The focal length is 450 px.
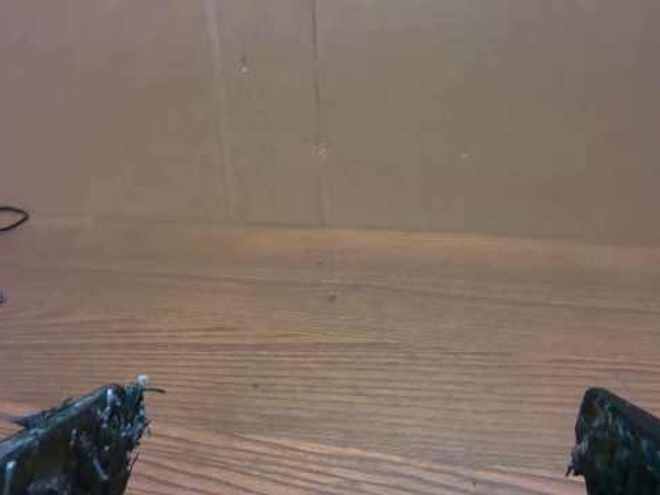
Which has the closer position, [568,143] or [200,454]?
[200,454]

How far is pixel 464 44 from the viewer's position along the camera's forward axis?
1.706ft

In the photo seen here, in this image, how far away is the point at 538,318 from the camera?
0.422 meters

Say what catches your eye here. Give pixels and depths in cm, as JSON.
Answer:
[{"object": "brown cardboard wall", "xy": [476, 112], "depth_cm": 54.6}]

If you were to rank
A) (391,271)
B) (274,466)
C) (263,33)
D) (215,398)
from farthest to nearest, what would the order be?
(263,33), (391,271), (215,398), (274,466)

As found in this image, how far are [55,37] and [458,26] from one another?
21.67 inches

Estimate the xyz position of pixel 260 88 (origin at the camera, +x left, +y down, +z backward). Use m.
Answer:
(0.091, -0.213, -0.603)

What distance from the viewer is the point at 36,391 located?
38.0 centimetres

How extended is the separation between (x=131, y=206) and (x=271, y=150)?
0.859ft

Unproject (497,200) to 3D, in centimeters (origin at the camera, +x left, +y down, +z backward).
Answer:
(-22.5, -6.4, -58.4)

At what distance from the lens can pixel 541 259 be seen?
52.9cm

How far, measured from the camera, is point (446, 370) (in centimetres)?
36.7

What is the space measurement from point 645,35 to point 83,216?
0.825 metres

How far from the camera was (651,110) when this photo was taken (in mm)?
497

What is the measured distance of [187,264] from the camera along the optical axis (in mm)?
573

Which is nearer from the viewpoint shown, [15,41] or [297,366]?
[297,366]

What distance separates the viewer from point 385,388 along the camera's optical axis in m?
0.353

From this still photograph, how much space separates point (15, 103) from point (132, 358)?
525 mm
